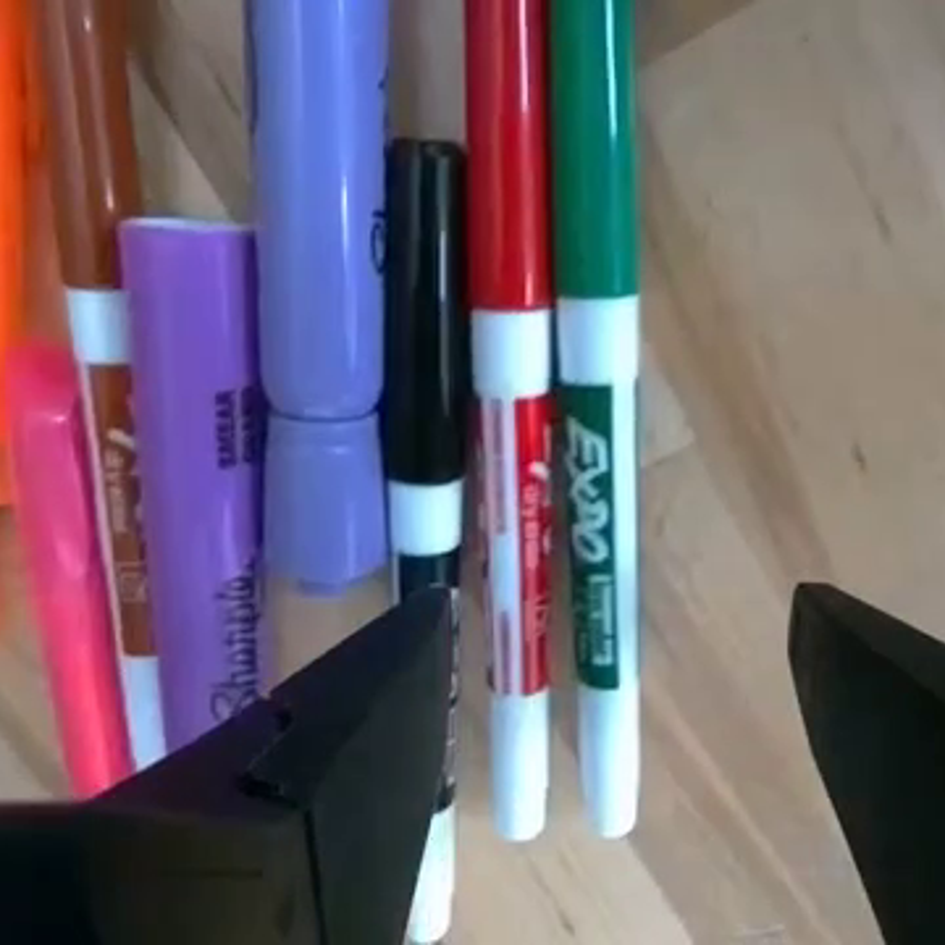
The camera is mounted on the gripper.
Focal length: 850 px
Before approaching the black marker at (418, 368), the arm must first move three centimetres to the left and three centimetres up.
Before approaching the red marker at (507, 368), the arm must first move two centimetres to the left and three centimetres up.
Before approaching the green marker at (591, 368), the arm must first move one centimetre to the left and three centimetres up.
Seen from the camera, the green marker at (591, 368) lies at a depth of twelve centimetres.
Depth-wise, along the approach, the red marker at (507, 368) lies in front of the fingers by two centimetres.
